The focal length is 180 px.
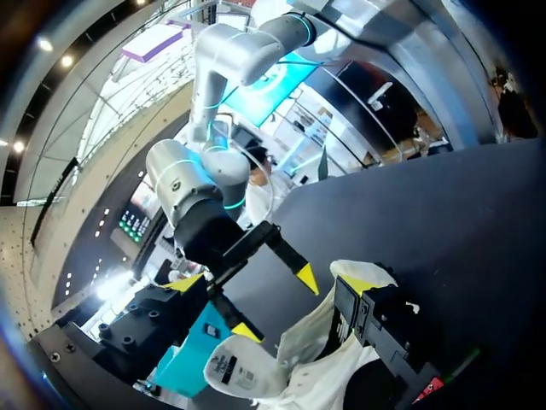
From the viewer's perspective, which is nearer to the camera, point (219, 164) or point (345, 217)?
point (219, 164)

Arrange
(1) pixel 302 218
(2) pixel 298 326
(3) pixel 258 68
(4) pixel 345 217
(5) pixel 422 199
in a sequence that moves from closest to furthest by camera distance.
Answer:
(2) pixel 298 326 → (5) pixel 422 199 → (3) pixel 258 68 → (4) pixel 345 217 → (1) pixel 302 218

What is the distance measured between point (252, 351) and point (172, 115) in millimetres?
6223

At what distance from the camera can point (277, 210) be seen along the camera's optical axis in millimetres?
1040

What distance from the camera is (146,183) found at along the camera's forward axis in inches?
210.92

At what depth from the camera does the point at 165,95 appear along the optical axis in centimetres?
384.2

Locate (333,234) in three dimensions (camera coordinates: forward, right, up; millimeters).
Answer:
(418, 150, -61)

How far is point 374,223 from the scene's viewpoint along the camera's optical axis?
0.316 metres

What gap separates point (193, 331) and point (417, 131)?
216.4cm

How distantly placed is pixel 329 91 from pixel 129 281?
7.537 metres

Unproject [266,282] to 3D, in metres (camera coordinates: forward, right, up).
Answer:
(0.544, -0.015, -0.233)

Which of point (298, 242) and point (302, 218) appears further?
point (302, 218)

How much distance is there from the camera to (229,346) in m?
0.140

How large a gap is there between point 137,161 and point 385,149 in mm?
6763

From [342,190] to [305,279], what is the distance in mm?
399

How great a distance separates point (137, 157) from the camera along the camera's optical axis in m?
4.782

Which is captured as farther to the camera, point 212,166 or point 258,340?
point 212,166

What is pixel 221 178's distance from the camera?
0.333 meters

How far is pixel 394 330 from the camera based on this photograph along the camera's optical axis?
4.0cm

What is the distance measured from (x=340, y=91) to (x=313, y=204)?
1506 millimetres

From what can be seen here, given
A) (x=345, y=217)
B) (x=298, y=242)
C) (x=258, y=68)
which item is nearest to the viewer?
(x=258, y=68)

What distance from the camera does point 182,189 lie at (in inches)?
9.14

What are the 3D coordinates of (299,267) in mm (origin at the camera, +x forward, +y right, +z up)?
(200, 32, -68)
